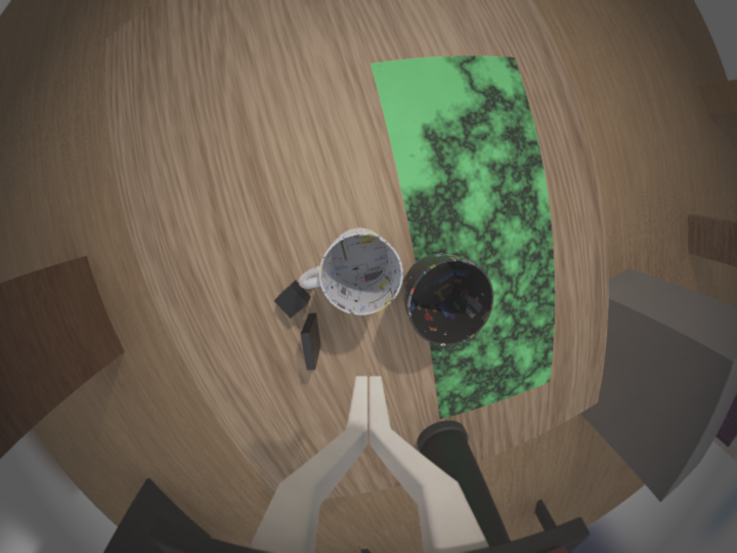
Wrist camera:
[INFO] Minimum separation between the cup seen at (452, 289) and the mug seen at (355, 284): 1.3 centimeters
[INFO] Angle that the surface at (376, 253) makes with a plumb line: 90°
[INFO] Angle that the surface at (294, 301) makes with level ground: 0°
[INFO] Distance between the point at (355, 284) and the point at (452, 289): 12.9 centimeters
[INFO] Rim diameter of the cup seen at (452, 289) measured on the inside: 9.0 centimeters
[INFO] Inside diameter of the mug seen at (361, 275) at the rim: 7.4 centimeters
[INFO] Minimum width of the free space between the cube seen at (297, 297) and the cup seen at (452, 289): 11.5 centimeters
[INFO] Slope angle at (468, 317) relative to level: 86°
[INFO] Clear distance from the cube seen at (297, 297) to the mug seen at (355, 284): 2.4 centimeters
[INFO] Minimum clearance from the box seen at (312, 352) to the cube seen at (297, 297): 1.5 centimeters
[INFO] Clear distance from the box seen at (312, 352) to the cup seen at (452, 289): 11.0 centimeters
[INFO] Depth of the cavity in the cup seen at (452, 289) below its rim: 8.9 centimeters
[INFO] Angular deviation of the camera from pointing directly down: 14°
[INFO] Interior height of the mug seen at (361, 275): 9.7 centimeters
